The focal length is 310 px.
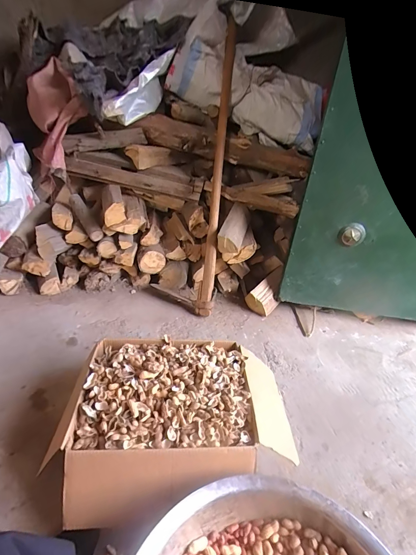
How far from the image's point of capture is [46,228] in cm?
107.0

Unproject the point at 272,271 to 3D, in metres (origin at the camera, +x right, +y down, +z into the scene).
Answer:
(0.251, -0.022, 1.197)

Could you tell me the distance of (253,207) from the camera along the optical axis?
1185 millimetres

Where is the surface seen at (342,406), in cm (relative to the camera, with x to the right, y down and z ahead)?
(37.1, 35.5, 83.0)

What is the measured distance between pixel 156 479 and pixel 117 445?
91 mm

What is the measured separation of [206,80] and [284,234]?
0.596m

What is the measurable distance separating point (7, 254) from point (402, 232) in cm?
130.9

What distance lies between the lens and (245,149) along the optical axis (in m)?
1.147

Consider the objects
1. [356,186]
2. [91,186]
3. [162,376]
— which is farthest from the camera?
[91,186]

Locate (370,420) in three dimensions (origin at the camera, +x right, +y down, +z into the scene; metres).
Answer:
(0.433, 0.380, 0.796)

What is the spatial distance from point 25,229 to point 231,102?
0.852 metres

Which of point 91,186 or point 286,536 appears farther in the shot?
point 91,186

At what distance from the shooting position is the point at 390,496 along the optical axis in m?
0.646

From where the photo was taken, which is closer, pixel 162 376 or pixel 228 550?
pixel 228 550

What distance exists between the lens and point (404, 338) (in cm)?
107.0

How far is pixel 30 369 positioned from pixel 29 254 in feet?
1.433

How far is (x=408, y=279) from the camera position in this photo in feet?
3.441

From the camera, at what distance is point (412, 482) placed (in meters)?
0.672

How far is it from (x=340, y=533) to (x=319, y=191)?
2.690ft

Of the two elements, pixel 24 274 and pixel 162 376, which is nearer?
pixel 162 376

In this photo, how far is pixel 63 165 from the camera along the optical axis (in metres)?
1.043

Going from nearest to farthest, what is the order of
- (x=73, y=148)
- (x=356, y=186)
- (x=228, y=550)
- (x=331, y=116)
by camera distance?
(x=228, y=550), (x=331, y=116), (x=356, y=186), (x=73, y=148)

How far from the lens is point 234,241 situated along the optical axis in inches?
40.26
